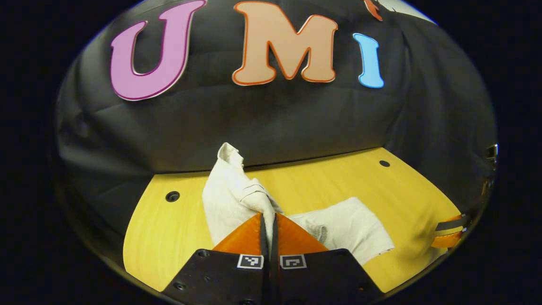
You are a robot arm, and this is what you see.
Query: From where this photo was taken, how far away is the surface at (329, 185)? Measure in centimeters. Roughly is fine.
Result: 48cm
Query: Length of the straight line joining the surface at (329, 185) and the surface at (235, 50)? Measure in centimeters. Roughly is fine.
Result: 54cm
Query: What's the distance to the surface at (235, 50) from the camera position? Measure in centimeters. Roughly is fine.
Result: 28cm
